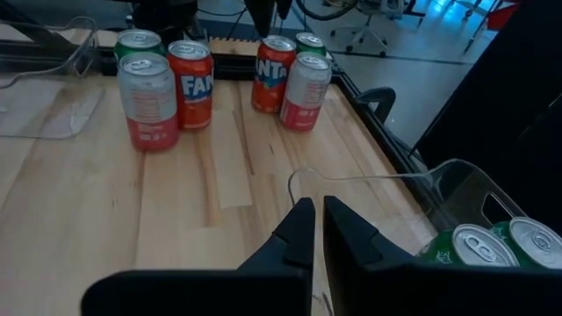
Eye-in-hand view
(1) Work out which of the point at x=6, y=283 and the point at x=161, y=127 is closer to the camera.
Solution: The point at x=6, y=283.
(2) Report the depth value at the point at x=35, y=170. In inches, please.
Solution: Roughly 13.6 in.
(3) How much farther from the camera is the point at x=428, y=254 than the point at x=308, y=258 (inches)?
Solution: Roughly 7.4 in.
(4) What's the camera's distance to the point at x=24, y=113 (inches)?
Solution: Roughly 16.0 in.
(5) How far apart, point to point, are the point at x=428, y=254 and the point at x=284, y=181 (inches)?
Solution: Roughly 8.4 in.
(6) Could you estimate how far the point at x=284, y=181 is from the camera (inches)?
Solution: Roughly 16.3 in.
